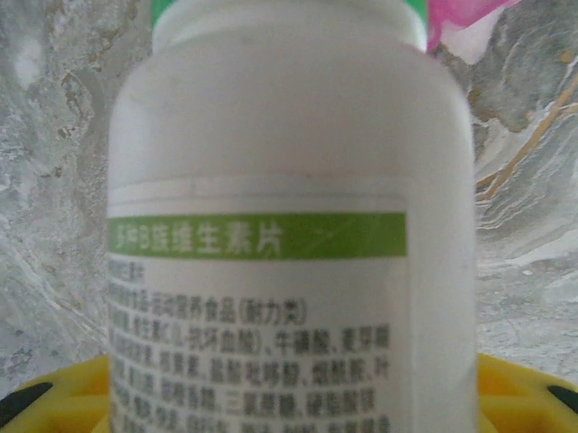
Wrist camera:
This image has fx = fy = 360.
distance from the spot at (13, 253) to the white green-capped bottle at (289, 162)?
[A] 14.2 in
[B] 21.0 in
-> A
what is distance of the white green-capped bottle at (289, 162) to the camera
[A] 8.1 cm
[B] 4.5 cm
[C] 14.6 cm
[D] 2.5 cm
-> B
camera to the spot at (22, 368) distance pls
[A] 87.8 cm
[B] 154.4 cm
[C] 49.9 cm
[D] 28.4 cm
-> C
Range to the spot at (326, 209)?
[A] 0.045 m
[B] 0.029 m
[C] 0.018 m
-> A
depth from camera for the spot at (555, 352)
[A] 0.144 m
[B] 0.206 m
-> A
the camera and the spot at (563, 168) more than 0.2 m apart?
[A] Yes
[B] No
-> B
